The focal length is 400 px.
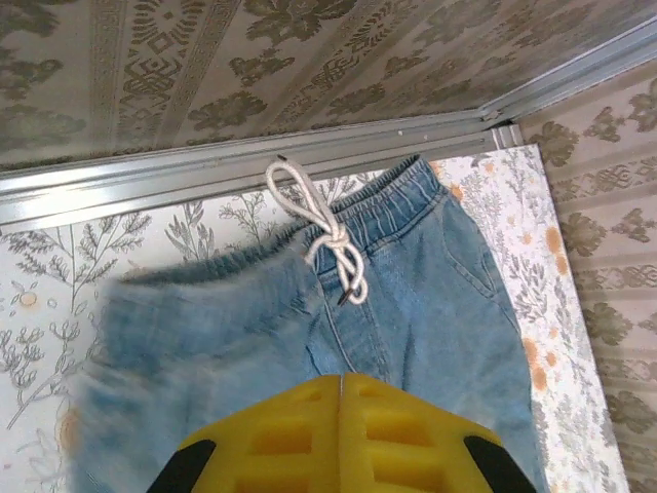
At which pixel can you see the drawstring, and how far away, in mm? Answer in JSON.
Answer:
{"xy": [324, 241], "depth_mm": 352}

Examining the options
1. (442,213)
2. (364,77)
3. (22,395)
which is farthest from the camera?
(442,213)

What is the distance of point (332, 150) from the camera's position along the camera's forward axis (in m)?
0.448

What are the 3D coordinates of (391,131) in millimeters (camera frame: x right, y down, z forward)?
(75, -144, 500)

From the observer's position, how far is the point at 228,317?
0.303m

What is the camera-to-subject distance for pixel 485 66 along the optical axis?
423mm

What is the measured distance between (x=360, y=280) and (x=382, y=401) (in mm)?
292

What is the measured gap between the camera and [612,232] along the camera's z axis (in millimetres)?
560

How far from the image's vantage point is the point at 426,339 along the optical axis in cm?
40.0

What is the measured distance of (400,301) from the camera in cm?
38.9

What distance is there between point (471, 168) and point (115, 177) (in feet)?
1.346

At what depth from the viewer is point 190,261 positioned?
0.321 m

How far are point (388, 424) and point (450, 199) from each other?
1.277 ft

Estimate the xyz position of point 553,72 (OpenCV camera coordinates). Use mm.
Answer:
(295, -232, 527)

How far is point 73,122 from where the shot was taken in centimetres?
26.7

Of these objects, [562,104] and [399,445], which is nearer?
[399,445]

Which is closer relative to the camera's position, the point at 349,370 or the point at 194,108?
the point at 194,108

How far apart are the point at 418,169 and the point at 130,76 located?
0.280 metres
